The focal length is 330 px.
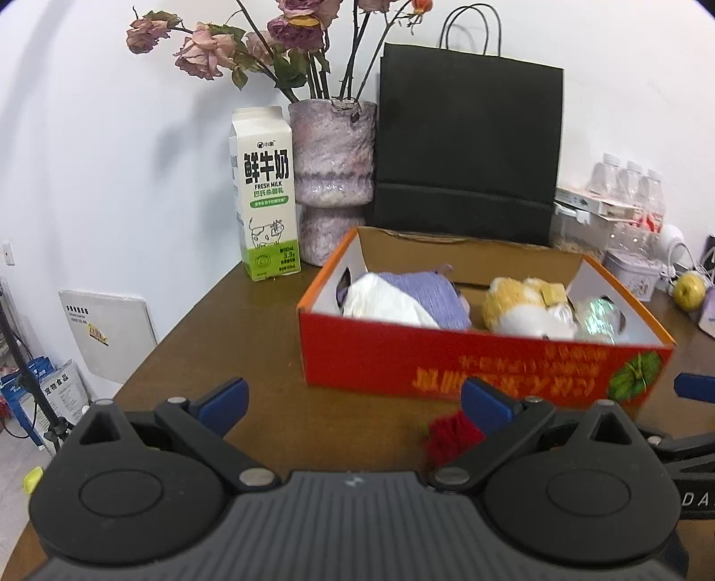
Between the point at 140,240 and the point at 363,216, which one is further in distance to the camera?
the point at 140,240

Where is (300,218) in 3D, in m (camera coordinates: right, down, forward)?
(-0.080, -0.116, 0.478)

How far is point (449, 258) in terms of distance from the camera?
415mm

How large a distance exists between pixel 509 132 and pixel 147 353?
93.1 centimetres

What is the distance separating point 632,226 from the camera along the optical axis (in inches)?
16.86

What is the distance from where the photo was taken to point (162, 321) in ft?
2.349

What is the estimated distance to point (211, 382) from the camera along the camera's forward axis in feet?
0.849

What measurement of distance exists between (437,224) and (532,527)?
41.9cm

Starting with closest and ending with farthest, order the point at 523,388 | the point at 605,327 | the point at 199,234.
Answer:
the point at 523,388
the point at 605,327
the point at 199,234

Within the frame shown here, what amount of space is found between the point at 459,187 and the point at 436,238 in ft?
0.258

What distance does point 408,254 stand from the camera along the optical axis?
0.423 m

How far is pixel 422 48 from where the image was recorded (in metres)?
0.333

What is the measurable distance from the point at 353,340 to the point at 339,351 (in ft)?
0.051

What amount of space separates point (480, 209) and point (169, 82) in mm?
600

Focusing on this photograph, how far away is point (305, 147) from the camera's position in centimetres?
39.3

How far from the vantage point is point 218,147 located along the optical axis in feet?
1.701

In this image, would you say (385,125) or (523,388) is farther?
(385,125)

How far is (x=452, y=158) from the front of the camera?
0.390m

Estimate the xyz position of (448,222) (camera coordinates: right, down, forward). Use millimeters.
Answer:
(125, -101, 425)

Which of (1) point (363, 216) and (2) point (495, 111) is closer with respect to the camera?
(2) point (495, 111)

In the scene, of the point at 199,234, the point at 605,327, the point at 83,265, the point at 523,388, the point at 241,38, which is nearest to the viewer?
the point at 523,388

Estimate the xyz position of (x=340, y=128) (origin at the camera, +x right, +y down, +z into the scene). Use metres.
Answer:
(-0.018, -0.210, 0.376)

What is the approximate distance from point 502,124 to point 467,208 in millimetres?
127
